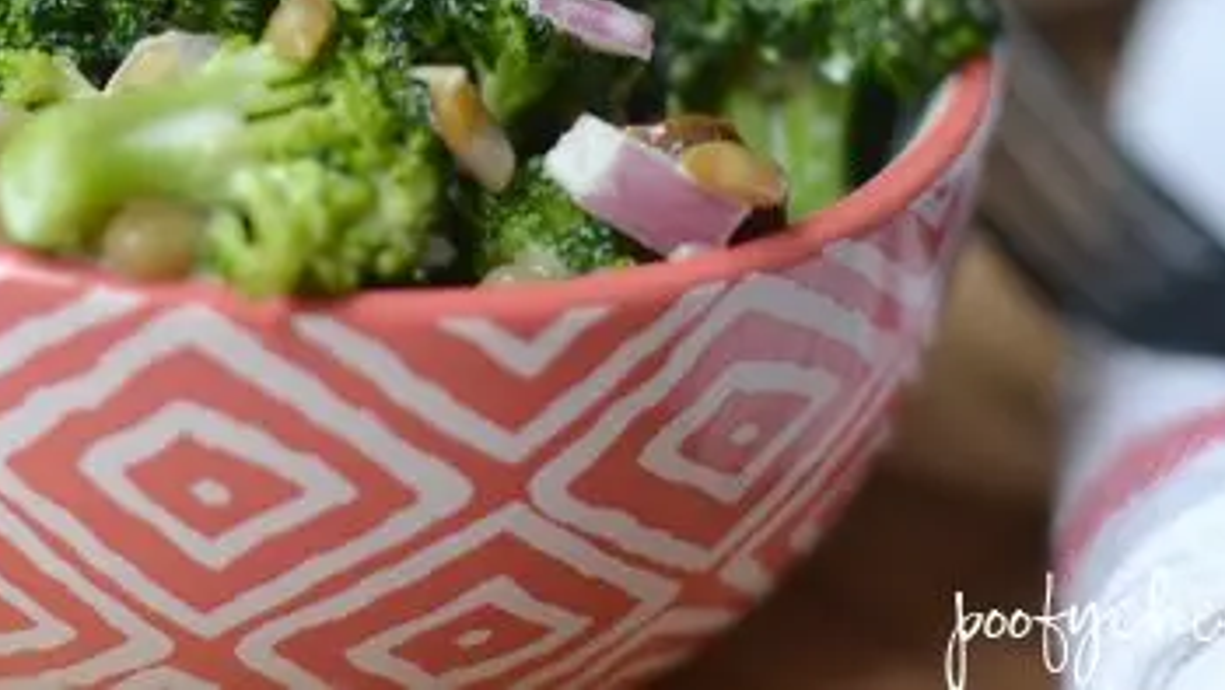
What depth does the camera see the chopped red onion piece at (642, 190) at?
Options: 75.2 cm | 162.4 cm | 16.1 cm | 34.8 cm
34.8 cm
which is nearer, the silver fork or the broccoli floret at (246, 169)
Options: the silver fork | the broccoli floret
the broccoli floret
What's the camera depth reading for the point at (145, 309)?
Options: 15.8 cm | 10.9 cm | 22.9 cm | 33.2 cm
33.2 cm
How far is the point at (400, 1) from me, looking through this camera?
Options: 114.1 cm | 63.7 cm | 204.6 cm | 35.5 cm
35.5 cm
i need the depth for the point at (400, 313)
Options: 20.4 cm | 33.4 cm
33.4 cm
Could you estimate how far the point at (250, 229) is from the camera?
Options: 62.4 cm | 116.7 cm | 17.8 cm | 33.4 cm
33.4 cm
